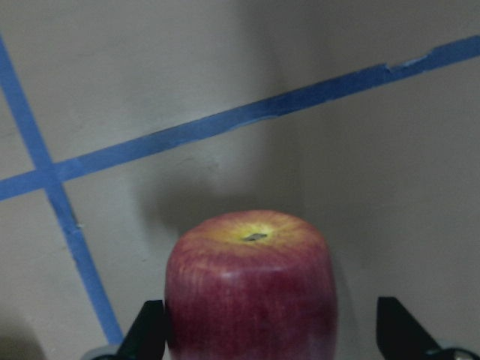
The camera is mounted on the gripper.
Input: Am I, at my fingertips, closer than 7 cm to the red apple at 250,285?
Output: Yes
